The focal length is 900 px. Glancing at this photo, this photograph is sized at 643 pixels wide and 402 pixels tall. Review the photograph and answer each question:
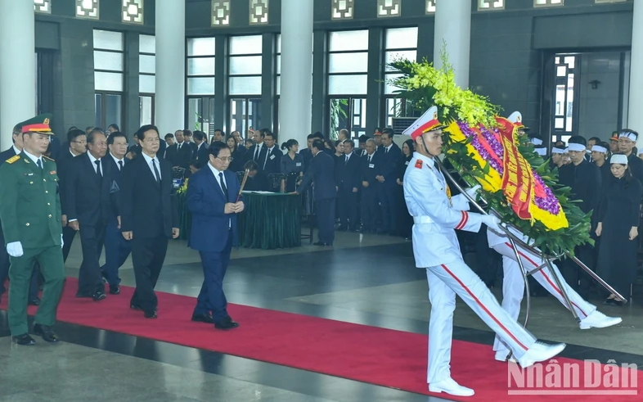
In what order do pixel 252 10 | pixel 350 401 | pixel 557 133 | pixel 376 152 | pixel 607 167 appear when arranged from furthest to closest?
pixel 252 10
pixel 557 133
pixel 376 152
pixel 607 167
pixel 350 401

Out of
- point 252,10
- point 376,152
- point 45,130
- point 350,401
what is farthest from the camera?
point 252,10

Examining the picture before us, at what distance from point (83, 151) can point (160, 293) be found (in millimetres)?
1817

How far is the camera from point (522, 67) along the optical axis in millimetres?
19656

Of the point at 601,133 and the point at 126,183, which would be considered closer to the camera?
the point at 126,183

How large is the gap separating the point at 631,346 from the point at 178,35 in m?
16.5

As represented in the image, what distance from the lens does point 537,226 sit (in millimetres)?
6535

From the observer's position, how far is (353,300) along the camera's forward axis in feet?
32.9

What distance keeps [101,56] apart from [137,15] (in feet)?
5.23

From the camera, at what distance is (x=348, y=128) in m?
23.0

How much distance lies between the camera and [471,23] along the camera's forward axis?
20.4 metres

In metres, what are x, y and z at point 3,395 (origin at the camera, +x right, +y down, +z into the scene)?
(-2.16, 1.32, 6.09)

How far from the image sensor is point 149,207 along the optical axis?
8805mm

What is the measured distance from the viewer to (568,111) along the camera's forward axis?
1997 centimetres

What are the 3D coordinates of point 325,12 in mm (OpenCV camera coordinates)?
(94, -4814, 22969)

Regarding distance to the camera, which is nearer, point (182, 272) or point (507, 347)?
point (507, 347)

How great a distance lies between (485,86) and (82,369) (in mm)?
14985

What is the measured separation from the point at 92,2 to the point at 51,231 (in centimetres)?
1791

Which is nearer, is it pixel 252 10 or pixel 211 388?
pixel 211 388

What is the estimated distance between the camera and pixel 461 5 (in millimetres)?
17109

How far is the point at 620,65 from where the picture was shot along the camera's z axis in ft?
64.6

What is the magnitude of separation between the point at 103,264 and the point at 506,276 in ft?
21.9

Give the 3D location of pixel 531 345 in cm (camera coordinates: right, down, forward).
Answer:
(148, 102, 633)
